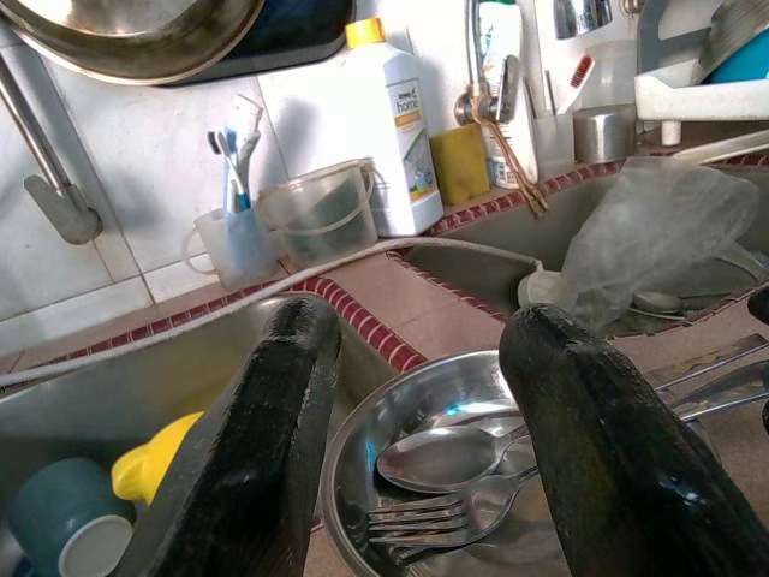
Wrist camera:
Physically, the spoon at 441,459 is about 2.1 inches in length.
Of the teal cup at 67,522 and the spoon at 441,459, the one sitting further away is the teal cup.
